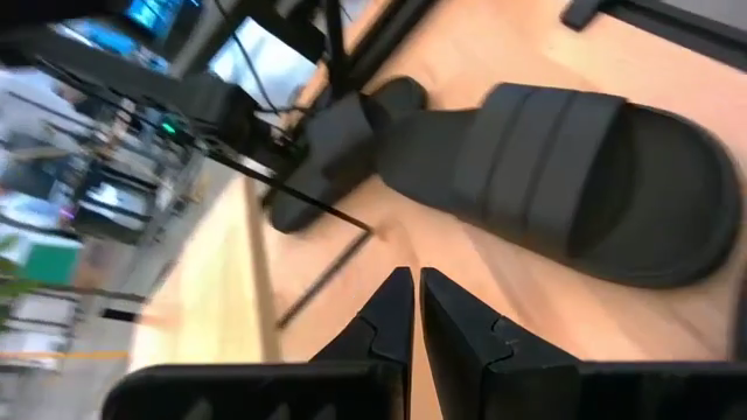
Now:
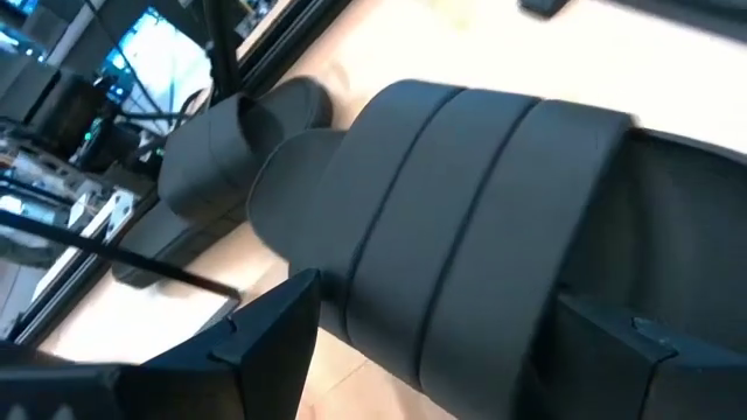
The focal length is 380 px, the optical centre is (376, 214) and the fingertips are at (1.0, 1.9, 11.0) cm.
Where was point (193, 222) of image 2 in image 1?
[333, 183]
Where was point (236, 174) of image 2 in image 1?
[364, 148]
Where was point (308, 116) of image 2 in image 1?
[412, 104]
